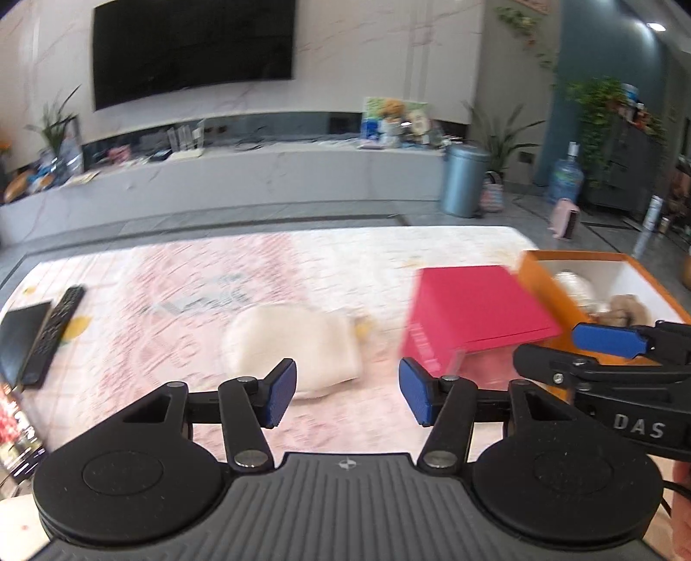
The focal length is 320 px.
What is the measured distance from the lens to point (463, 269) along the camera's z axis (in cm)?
30.9

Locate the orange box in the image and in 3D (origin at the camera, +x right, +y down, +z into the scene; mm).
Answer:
(539, 276), at (229, -16, 340)

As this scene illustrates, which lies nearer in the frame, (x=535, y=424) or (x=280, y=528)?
(x=280, y=528)

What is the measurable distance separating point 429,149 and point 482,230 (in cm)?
126.9

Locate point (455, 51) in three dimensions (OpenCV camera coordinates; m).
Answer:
(0.649, -1.458, 1.496)

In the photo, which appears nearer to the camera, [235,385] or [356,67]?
[235,385]

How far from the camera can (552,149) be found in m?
2.006

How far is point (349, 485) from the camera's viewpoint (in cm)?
5.4

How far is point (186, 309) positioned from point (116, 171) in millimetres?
1554

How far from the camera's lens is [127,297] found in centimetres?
41.5

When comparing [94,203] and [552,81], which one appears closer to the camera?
[94,203]

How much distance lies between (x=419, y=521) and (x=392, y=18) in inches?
80.49

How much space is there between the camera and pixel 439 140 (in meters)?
1.761

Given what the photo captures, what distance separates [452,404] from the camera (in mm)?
84

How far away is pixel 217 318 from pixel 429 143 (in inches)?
69.03

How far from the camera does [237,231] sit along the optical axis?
144.0 cm

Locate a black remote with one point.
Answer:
(52, 332)

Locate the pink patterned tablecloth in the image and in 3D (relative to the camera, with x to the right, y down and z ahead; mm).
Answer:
(215, 276), at (-205, -21, 470)

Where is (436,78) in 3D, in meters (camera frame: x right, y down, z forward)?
(0.532, -1.283, 1.604)

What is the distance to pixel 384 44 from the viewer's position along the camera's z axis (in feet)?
4.689
